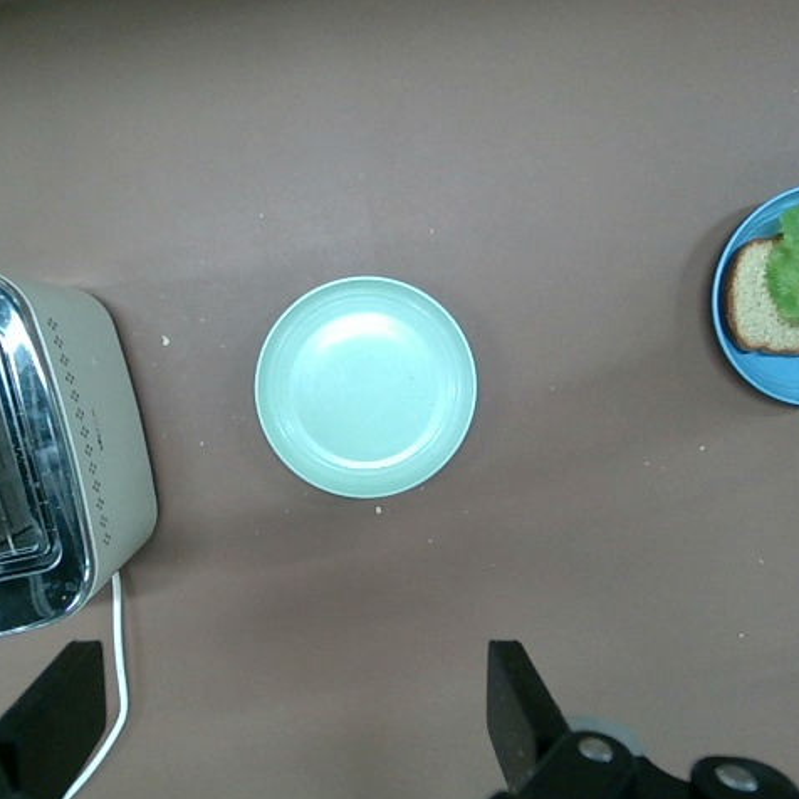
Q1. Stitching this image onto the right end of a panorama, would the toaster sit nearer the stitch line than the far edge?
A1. Yes

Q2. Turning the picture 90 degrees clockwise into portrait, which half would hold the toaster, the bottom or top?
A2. Top

